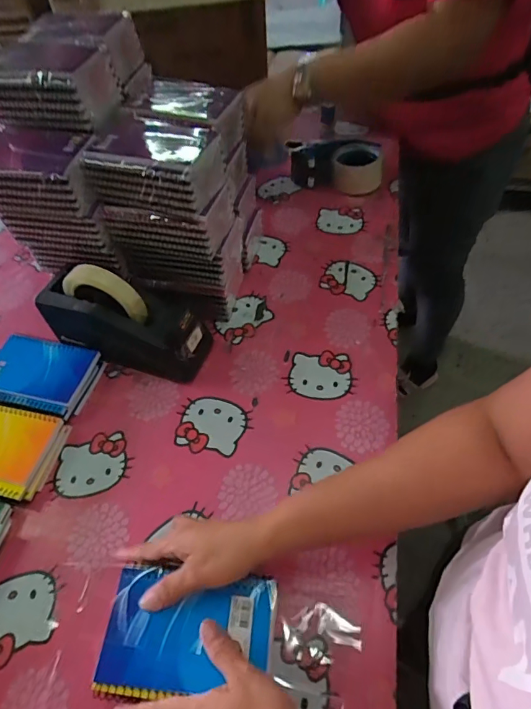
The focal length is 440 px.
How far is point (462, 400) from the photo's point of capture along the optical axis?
158.5 centimetres

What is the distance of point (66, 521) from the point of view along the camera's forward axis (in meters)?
0.466

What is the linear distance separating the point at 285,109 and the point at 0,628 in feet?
2.958

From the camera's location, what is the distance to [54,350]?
1.861 ft

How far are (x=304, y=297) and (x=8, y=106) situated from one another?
43.3 cm

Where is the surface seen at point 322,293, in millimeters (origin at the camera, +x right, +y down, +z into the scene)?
(84, -90, 646)

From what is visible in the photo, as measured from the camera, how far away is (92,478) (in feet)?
1.619

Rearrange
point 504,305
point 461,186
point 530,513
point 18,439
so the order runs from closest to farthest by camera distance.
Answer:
point 530,513 < point 18,439 < point 461,186 < point 504,305

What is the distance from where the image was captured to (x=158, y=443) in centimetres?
51.5

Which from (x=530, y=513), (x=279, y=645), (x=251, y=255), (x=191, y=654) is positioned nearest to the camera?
(x=530, y=513)

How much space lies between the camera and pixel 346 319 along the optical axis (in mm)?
613

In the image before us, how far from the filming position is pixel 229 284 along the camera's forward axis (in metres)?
0.643

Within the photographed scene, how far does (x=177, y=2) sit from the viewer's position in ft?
2.725

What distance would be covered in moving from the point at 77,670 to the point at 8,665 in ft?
0.214

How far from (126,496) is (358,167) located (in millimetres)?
623

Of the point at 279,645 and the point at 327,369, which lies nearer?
the point at 279,645

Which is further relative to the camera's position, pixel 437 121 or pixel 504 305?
pixel 504 305

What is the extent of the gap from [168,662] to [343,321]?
43.4 cm

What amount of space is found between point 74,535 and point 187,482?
126 mm

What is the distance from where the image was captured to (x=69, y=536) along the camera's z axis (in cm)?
45.6

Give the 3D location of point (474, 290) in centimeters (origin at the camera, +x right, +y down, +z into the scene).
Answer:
(84.8, -26.1, 178.4)

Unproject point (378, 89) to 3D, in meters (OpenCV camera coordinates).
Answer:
(0.191, -0.451, 0.747)

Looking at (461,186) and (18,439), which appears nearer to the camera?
(18,439)
